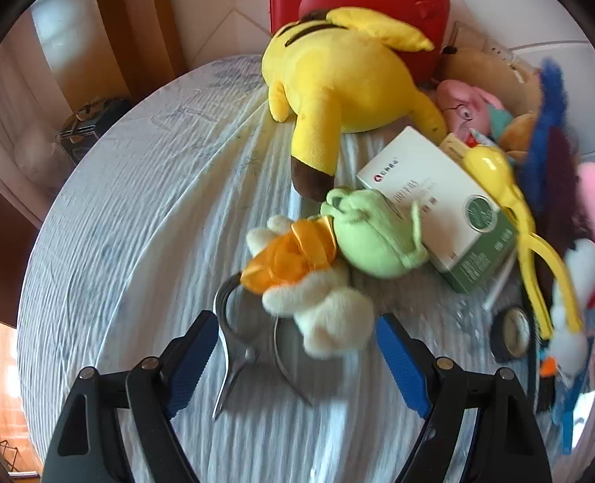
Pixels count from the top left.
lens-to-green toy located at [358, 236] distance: 14.8 centimeters.
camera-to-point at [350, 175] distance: 23.4 centimeters.
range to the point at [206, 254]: 19.6 centimeters.
